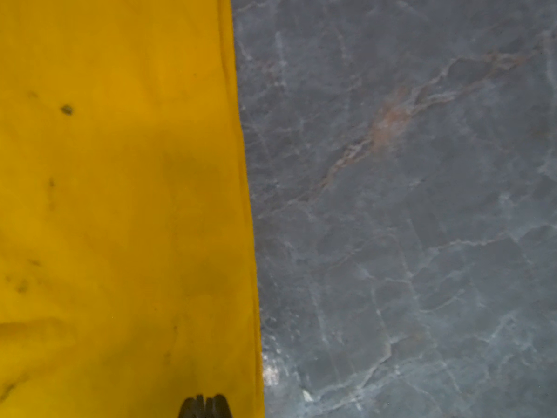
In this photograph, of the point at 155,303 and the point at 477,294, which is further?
the point at 477,294

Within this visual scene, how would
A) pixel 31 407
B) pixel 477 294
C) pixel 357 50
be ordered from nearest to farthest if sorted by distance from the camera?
pixel 31 407 < pixel 357 50 < pixel 477 294

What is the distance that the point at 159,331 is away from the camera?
9.3cm

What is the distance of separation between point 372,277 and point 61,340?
0.350 ft

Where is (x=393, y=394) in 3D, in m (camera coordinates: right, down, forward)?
(0.041, 0.065, 0.126)

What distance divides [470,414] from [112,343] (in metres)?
0.14

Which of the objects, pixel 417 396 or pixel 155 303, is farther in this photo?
pixel 417 396

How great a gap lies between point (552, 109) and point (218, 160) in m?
0.12

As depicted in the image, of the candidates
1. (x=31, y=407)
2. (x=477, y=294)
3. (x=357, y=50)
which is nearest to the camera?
(x=31, y=407)

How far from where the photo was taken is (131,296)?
0.09 m

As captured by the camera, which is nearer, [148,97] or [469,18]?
[148,97]

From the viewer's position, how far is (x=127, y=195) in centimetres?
8.7

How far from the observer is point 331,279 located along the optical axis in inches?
4.55

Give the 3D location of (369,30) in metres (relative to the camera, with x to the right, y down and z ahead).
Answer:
(0.027, -0.054, 0.116)

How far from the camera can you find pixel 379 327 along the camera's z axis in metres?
0.12

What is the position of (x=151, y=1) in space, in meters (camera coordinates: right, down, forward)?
(-0.037, -0.055, 0.088)

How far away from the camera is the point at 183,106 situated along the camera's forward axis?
0.304 ft

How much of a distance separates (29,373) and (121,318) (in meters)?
0.03

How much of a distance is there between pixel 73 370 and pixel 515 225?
16.3cm

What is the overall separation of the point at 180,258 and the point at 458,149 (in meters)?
0.10

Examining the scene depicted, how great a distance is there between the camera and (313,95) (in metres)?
0.11

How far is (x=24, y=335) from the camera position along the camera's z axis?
0.254ft

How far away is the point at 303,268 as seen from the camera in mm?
112
